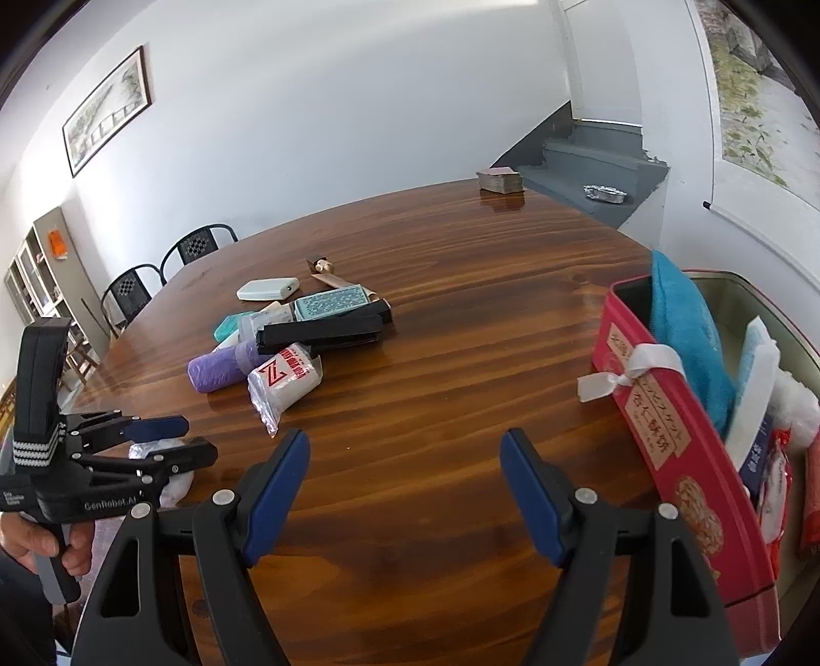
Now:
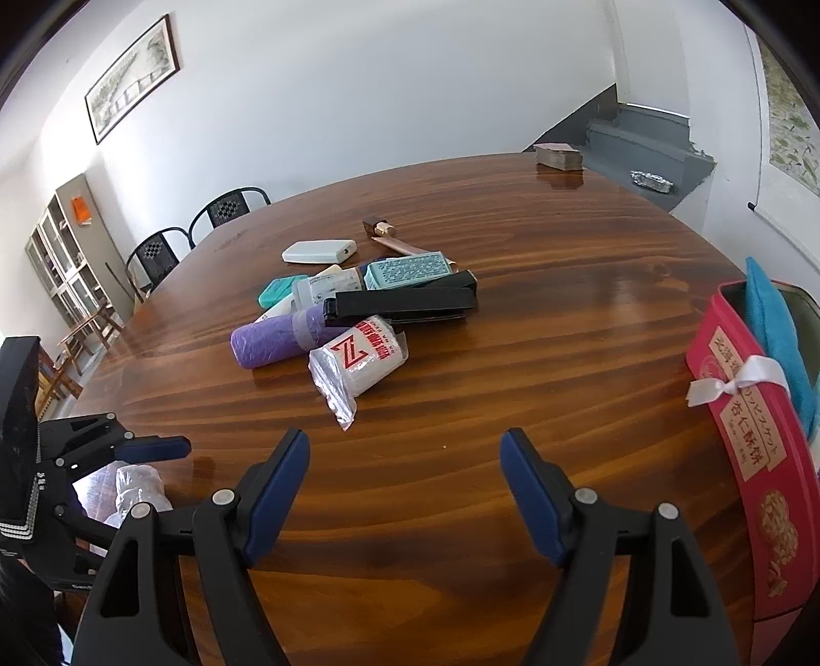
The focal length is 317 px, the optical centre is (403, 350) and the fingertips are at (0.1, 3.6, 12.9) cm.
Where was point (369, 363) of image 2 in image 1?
[288, 382]
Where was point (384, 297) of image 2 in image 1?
[304, 327]
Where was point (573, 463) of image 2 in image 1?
[460, 459]
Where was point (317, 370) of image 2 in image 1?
[253, 390]
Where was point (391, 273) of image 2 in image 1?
[314, 306]
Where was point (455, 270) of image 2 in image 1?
[373, 300]
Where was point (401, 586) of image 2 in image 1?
[308, 562]
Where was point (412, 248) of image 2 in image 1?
[343, 282]
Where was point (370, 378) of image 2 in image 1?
[291, 394]
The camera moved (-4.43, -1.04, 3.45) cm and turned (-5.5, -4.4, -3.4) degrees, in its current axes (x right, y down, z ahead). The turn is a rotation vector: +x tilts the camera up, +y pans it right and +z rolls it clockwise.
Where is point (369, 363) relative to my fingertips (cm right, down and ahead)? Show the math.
In image 1: (288, 382)
Lens distortion: too large to triangulate
Depth by eye ≈ 18.2 cm
Right of the camera = (x - centre x) × depth / focal length = (369 - 403) × 18.2 / 317 = -2.0 cm
Down from the camera = (y - centre y) × depth / focal length = (363 - 350) × 18.2 / 317 = 0.7 cm
Offset = (right, down, depth) - fingertips = (-2.0, 0.7, 18.2) - (0.1, 3.6, 12.9) = (-2.1, -2.9, 5.3) cm
Would the fingertips close on that exact spot? no
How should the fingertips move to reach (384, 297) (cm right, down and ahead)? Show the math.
In image 1: (304, 327)
Lens distortion: too large to triangulate
Depth by eye ≈ 20.2 cm
Right of the camera = (x - centre x) × depth / focal length = (384 - 403) × 20.2 / 317 = -1.2 cm
Down from the camera = (y - centre y) × depth / focal length = (297 - 350) × 20.2 / 317 = -3.4 cm
Offset = (right, down, depth) - fingertips = (-1.2, -3.4, 20.2) - (0.1, 3.6, 12.9) = (-1.3, -7.0, 7.3) cm
Would the fingertips close on that exact spot? no
